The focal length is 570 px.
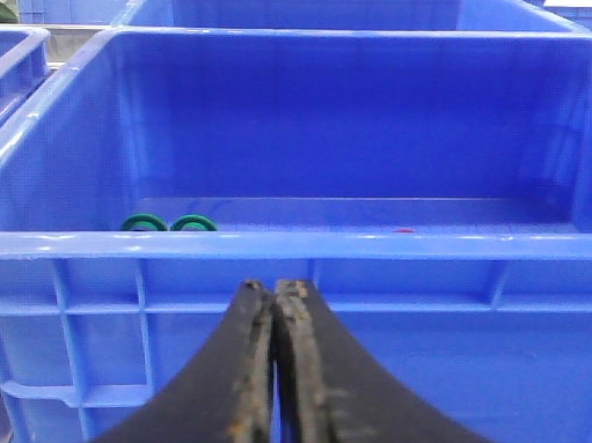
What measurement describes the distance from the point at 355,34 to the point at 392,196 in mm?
160

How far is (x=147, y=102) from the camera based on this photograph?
482 millimetres

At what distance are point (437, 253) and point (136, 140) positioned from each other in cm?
35.9

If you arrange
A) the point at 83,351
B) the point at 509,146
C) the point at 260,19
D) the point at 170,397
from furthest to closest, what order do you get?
the point at 260,19 → the point at 509,146 → the point at 83,351 → the point at 170,397

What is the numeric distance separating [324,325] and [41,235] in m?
0.14

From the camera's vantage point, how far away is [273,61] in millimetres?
473

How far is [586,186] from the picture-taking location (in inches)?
19.91

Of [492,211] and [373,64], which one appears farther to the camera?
[492,211]

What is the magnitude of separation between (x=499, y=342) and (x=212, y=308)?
0.12 metres

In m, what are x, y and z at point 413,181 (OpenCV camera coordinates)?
(0.111, -0.039, 0.545)

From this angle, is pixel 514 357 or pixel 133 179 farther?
pixel 133 179

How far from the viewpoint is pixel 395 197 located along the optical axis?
55.2cm

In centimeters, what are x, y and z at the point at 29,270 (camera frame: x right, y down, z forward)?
(-9.3, 1.7, 19.7)

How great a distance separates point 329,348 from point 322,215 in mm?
434

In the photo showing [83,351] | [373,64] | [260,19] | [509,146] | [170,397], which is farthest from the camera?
[260,19]

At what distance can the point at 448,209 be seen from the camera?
1.777 ft

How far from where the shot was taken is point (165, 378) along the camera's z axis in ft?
0.78

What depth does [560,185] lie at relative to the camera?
540mm

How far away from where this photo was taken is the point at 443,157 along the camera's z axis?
533 mm

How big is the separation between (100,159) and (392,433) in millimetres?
378

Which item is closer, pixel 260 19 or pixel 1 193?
pixel 1 193

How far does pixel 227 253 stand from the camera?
0.643 ft

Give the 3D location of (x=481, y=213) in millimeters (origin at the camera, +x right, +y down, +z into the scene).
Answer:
(172, -8, 538)
